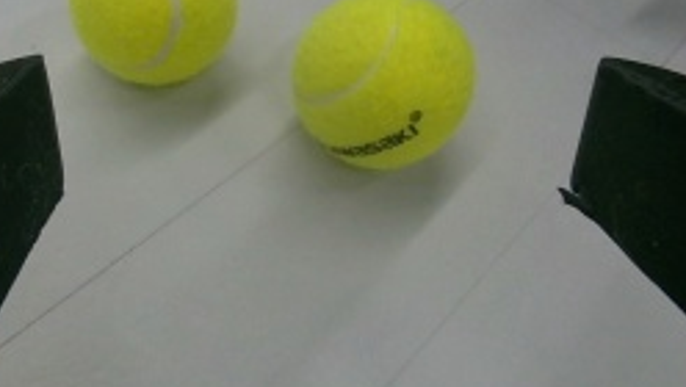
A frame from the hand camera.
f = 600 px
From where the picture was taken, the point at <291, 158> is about 0.24 meters away.
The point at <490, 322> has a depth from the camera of 0.22 meters.
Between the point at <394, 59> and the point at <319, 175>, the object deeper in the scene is the point at <319, 175>.
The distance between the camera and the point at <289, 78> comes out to 0.26 meters.
